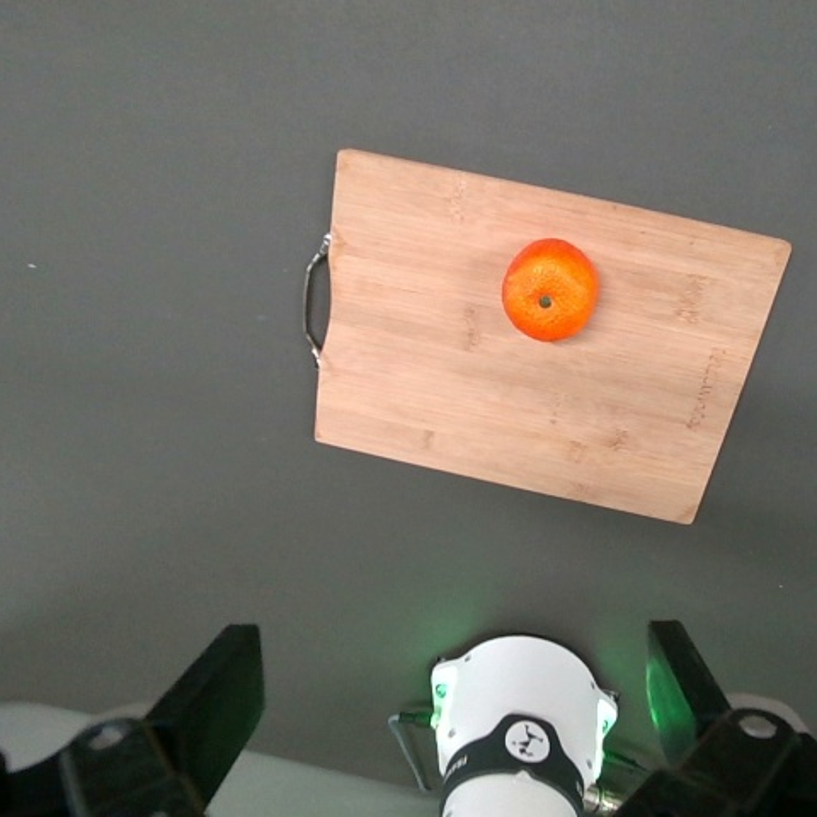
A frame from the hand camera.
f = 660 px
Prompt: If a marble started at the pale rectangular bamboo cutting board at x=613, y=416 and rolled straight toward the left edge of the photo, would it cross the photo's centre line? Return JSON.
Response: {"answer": "yes"}

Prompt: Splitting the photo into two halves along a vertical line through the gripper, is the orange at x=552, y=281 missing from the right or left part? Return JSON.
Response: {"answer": "left"}

